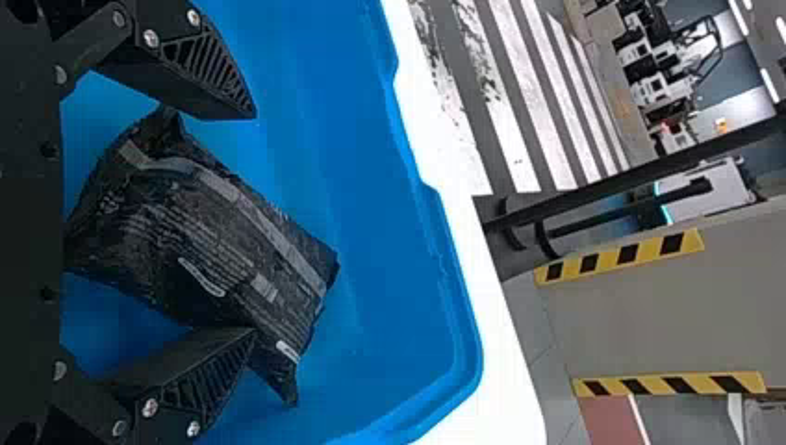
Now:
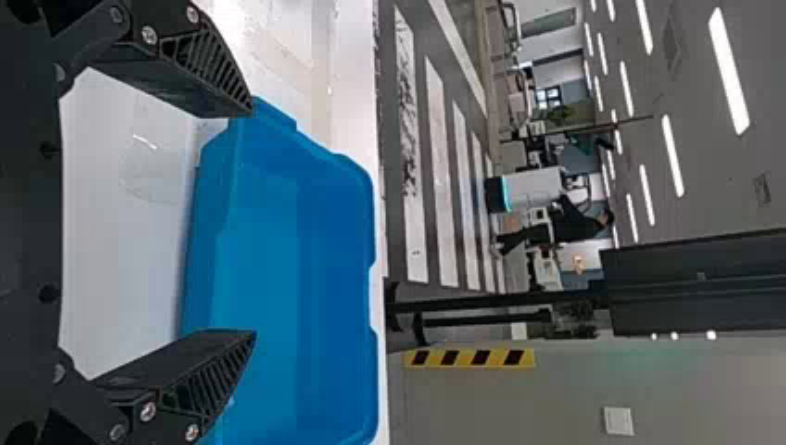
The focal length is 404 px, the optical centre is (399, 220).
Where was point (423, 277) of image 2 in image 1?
[534, 185]
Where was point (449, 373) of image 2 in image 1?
[595, 280]
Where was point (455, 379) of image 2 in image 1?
[602, 285]
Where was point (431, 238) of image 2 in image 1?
[530, 141]
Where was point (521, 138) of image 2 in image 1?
[611, 0]
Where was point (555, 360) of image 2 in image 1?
[731, 234]
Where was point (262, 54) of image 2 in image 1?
out of view
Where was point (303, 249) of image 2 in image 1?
[267, 85]
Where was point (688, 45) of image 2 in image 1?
out of view
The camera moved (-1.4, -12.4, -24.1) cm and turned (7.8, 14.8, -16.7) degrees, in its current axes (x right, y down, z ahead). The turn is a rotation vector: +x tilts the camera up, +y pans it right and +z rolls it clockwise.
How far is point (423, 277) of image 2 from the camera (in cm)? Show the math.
In image 1: (534, 185)
Lens distortion: small
With the camera's turn undone = (534, 185) rotated by (-7.8, -14.8, 16.7) degrees = (423, 264)
Disparity in y = 264 − 277 = -13 px
Pixels from centre = 264 − 220 = 44 px
Depth = (focal length × move down − pixels from centre × move ahead) ÷ disparity = (404 × (-12.4) − 44 × (-24.1)) ÷ (-13) = (-5009.6 − (-1060.4)) ÷ (-13) = -3949.2 ÷ (-13) = 303.8 cm
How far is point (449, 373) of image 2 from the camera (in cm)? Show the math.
In image 1: (595, 280)
Lens distortion: small
With the camera's turn undone = (595, 280) rotated by (-7.8, -14.8, 16.7) degrees = (453, 368)
Disparity in y = 368 − 373 = -5 px, too small to triangulate
Depth by eye ≈ 239.9 cm
